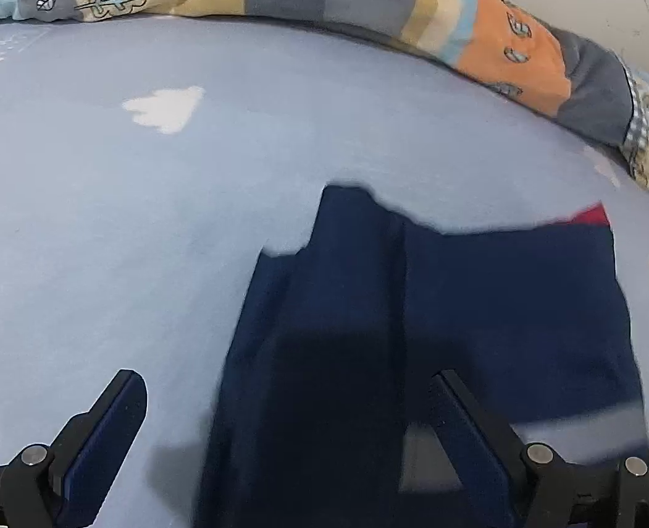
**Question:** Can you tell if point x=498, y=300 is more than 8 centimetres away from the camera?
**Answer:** yes

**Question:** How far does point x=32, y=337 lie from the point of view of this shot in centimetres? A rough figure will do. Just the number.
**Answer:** 17

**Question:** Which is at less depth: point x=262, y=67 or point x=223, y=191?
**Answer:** point x=223, y=191

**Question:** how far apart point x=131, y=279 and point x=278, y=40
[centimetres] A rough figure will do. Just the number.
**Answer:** 39

